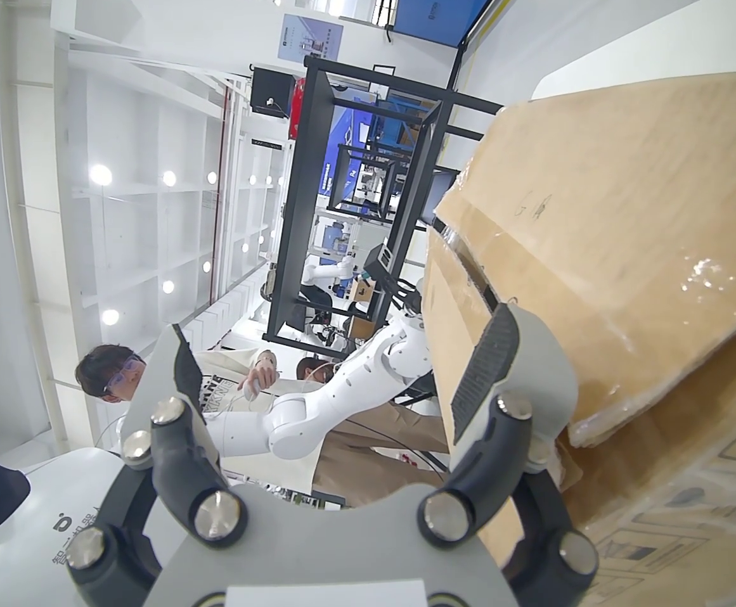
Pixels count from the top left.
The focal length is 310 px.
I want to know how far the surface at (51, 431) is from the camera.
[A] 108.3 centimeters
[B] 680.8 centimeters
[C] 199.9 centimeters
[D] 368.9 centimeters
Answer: D
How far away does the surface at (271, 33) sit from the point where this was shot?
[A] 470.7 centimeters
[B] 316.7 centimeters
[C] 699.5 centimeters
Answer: B
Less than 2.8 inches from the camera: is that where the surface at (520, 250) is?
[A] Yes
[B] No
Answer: B
